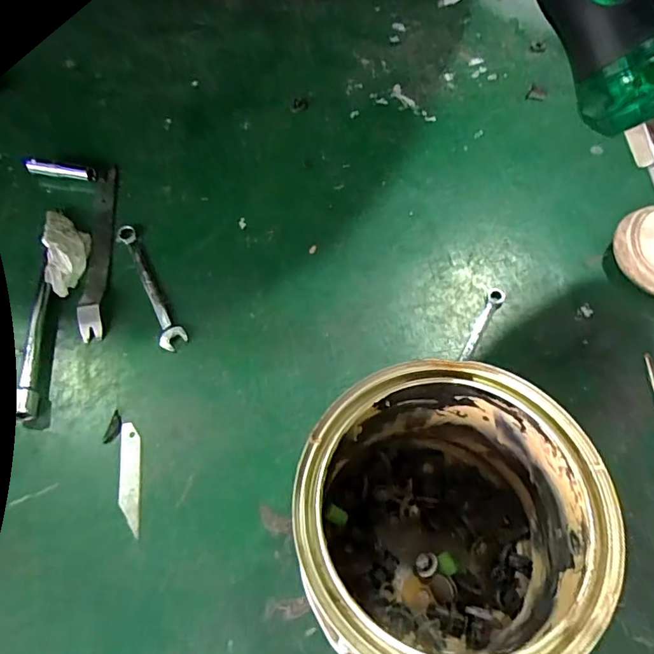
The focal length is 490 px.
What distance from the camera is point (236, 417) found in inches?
16.87

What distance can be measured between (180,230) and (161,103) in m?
0.199

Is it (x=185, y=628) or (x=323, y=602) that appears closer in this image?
(x=323, y=602)

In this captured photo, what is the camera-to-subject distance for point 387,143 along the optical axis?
584mm

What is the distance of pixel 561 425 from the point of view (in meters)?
0.265

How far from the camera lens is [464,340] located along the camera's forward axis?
0.456 meters

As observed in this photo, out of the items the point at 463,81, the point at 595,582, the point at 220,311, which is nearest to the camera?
the point at 595,582

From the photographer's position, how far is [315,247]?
1.687ft

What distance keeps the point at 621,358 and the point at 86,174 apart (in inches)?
23.12

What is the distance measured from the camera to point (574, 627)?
0.727ft

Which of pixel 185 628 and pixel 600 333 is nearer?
pixel 185 628

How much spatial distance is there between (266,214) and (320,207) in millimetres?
60

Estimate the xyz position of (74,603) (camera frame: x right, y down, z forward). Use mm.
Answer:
(-190, 207, 369)

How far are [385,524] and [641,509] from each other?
19.9 cm

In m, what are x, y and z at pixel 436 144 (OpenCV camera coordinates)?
(0.127, -0.211, 0.571)

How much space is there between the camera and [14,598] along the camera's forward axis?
36.8 cm

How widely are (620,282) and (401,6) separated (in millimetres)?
495

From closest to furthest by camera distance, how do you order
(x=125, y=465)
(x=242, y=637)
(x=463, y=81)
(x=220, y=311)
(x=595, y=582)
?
(x=595, y=582) → (x=242, y=637) → (x=125, y=465) → (x=220, y=311) → (x=463, y=81)

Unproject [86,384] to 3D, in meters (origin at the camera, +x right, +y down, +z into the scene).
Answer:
(-0.223, 0.053, 0.456)

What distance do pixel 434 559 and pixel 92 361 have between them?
349mm

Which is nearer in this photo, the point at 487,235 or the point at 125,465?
the point at 125,465

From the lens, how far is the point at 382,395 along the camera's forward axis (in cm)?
27.9

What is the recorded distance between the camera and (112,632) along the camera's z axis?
360 millimetres
